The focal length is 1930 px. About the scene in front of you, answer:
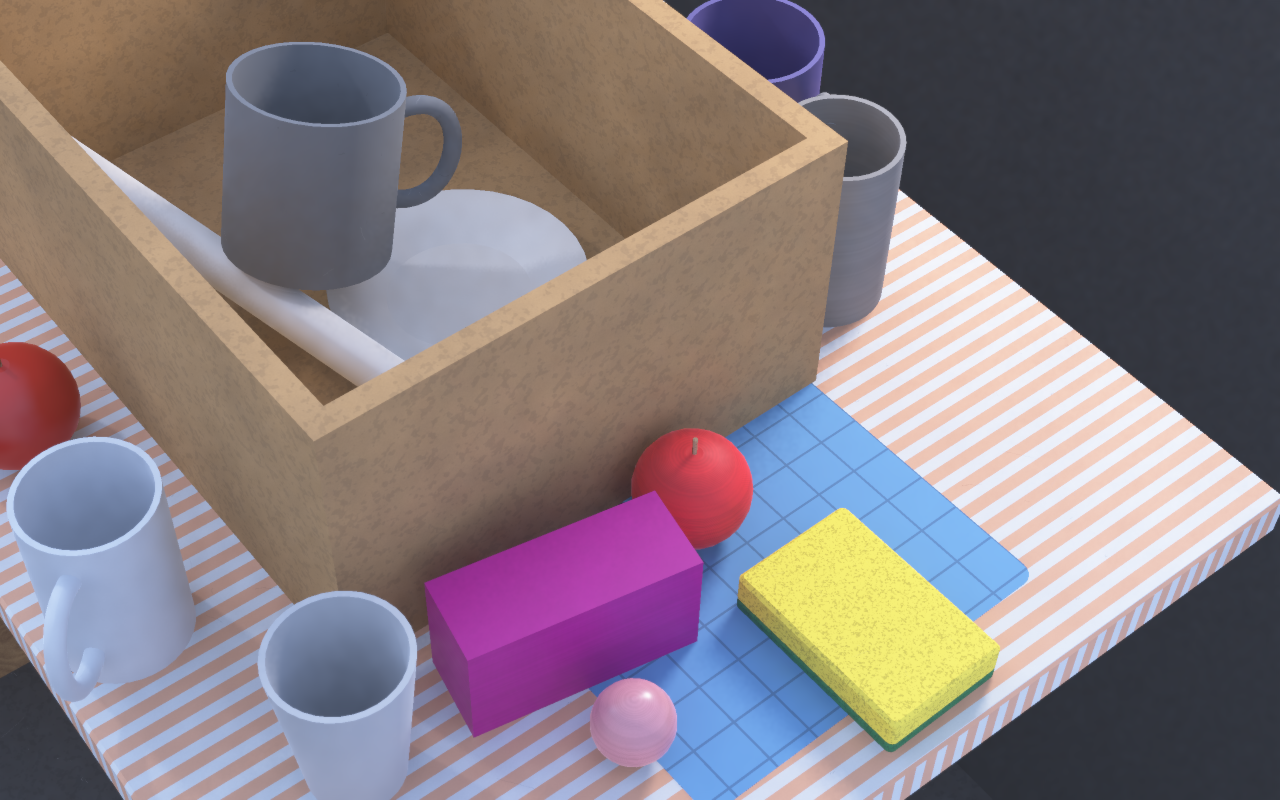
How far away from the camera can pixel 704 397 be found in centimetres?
97.8

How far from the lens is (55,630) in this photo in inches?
32.73

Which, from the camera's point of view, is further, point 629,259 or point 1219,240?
point 1219,240

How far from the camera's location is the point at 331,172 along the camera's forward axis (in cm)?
95.6

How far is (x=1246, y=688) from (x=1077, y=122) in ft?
1.561

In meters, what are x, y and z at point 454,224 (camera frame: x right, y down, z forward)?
(-0.106, -0.100, 1.102)

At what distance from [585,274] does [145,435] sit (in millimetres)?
290

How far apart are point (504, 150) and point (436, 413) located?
36.1cm

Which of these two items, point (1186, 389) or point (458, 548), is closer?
point (458, 548)

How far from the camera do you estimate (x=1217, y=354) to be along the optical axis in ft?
4.477

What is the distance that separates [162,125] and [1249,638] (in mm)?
891

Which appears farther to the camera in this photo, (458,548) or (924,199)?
(924,199)

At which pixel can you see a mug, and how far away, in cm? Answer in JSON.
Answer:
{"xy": [109, 584], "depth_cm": 85.4}

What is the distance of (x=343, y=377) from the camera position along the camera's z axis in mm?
1036

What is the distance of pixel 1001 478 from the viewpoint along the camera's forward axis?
3.292 feet

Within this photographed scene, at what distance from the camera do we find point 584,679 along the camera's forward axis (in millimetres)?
906

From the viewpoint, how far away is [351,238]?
3.231ft

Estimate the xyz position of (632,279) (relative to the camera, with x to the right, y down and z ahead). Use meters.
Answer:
(-0.003, -0.054, 0.870)
